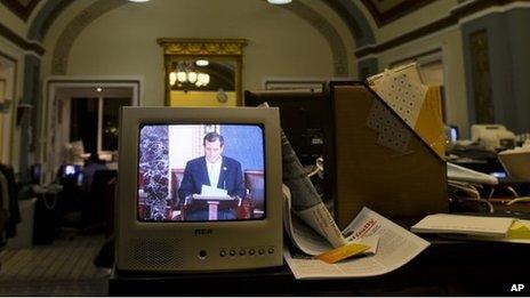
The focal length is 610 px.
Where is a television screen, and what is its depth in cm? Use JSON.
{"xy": [201, 172], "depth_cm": 91.8}
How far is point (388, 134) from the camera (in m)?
1.109
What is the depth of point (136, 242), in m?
0.883
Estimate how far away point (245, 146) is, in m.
0.933
